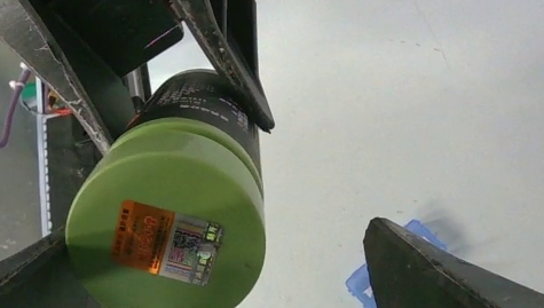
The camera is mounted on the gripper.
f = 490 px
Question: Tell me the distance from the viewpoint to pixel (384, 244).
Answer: 13 centimeters from the camera.

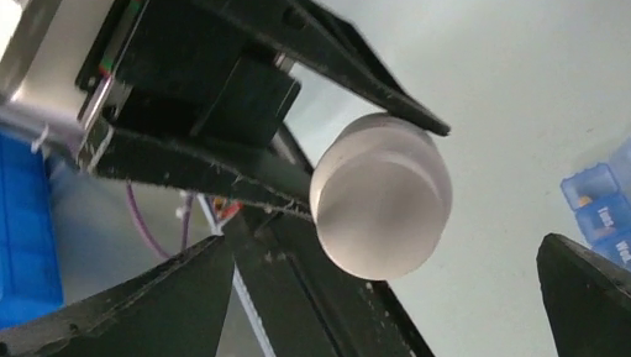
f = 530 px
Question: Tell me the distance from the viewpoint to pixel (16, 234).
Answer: 77 centimeters from the camera.

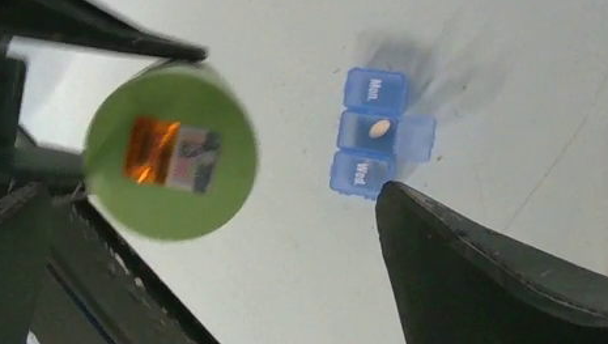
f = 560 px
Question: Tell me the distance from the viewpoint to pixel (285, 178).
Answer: 43 centimeters from the camera.

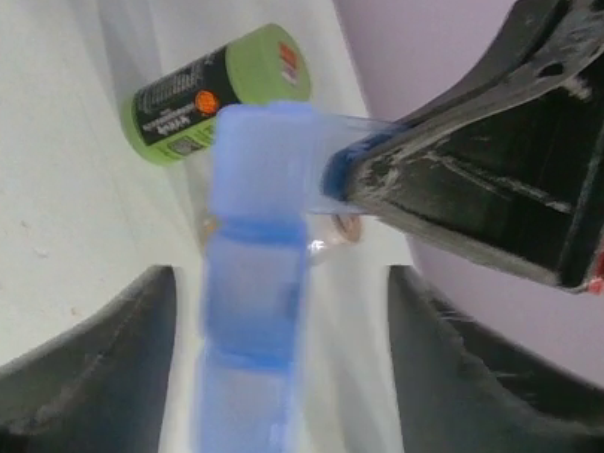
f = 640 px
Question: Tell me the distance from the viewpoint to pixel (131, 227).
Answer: 37 centimeters from the camera.

